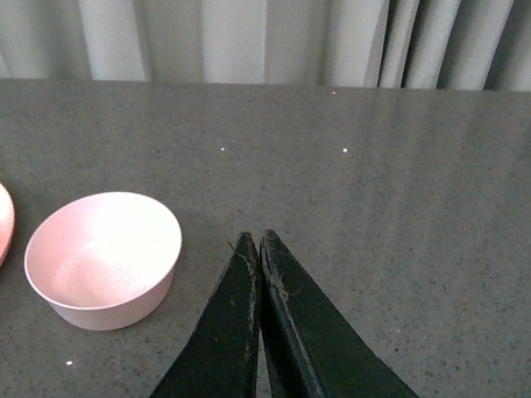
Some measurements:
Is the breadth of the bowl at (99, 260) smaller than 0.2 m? Yes
